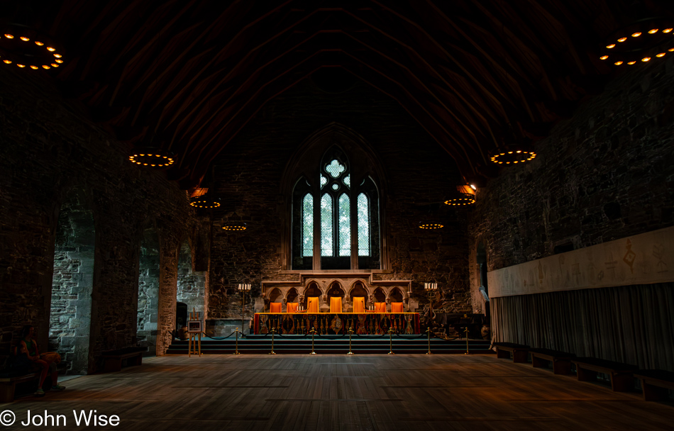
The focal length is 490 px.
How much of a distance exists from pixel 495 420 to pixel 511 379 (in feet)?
10.5

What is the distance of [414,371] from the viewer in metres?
9.44

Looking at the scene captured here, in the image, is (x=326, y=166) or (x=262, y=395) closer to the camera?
(x=262, y=395)

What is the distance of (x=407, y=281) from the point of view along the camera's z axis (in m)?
16.2

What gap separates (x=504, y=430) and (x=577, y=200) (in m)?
5.83

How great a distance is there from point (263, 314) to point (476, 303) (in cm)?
680

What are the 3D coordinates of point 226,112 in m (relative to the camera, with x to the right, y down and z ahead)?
(-3.19, -2.98, 14.12)

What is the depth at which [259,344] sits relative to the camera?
44.1 ft

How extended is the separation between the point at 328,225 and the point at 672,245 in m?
11.7

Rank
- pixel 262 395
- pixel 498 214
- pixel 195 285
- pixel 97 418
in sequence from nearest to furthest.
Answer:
pixel 97 418 → pixel 262 395 → pixel 498 214 → pixel 195 285

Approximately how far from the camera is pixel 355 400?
21.6ft

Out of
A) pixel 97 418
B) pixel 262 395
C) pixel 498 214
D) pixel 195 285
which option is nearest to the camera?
pixel 97 418

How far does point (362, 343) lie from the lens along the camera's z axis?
44.2 ft

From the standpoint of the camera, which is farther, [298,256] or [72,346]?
[298,256]

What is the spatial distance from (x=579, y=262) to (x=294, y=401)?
5876 mm

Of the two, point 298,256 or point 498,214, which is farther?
point 298,256

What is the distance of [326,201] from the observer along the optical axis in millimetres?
17344

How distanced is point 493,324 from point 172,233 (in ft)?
30.8

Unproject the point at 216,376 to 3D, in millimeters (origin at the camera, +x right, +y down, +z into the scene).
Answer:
(-2194, 2932, 8922)

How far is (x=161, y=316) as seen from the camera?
42.5 ft

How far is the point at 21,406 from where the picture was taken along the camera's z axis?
625cm

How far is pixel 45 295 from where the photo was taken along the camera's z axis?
8.02 m

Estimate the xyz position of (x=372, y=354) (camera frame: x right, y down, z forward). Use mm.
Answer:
(940, 3641, 12836)
